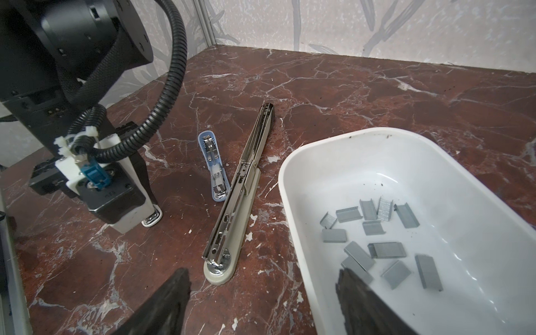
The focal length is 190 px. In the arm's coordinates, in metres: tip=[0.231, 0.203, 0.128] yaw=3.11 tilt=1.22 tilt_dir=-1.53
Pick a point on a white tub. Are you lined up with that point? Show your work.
White tub: pixel (479, 241)
Spot straight below the gripper: (284, 314)
Gap right in the image ~ 0.176 m
Gap up in the image ~ 0.038 m
Image right, in the arm's axes = (cos(yaw), sin(yaw)) = (cos(3.11), sin(3.11)) = (-1.000, 0.032)
Image up, in the arm's axes = (-sin(yaw), cos(yaw)) = (-0.032, -1.000)
Move = gap right * image right + gap up * image up = 0.176 * (-1.000, 0.032) + 0.038 * (-0.032, -1.000) = (-0.177, -0.032) m
New position = tip + move = (0.231, 0.203) + (-0.177, -0.032) = (0.054, 0.171) m
Length of the move = sqrt((-0.177)**2 + (-0.032)**2) = 0.180 m
Lined up (within 0.02 m)? 0.180 >= 0.02, so no
